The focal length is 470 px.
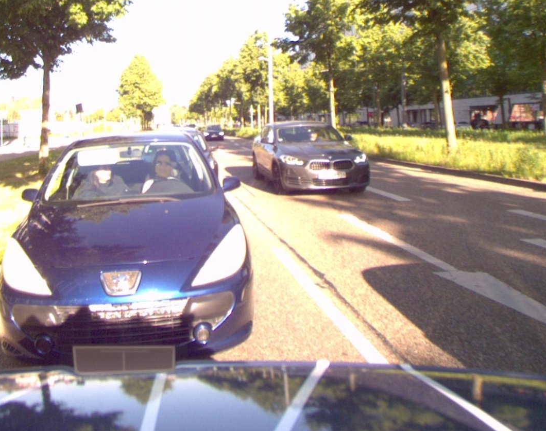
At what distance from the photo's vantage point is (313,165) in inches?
384

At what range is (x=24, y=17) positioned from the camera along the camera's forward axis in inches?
376

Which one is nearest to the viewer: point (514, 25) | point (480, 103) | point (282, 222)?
point (282, 222)

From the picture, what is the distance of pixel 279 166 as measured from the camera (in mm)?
9992

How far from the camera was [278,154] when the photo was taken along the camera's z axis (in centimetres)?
1024

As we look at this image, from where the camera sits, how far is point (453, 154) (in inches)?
608

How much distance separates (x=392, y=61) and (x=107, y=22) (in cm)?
3710

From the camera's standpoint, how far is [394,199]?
10277 millimetres

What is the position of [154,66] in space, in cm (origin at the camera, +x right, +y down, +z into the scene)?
(-1626, -2016, 6034)

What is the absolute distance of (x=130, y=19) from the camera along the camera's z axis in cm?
1196

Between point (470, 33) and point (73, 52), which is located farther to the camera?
point (470, 33)

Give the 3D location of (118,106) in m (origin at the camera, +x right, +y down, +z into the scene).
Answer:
(-17.29, -11.76, 48.81)

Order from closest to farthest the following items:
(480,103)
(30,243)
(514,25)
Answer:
(30,243)
(514,25)
(480,103)

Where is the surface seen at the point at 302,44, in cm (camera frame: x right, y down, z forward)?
(149, -919, 2514)

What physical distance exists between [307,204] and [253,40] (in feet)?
118

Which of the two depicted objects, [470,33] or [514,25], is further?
[470,33]

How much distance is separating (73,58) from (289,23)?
46.7 feet

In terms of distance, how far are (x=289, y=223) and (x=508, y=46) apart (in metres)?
24.5

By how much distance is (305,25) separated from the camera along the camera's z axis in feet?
81.0

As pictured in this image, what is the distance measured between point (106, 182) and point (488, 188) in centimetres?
984

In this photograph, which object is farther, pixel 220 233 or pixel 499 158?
pixel 499 158

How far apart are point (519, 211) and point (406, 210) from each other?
1712 millimetres

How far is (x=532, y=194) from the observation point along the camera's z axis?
10.9 m
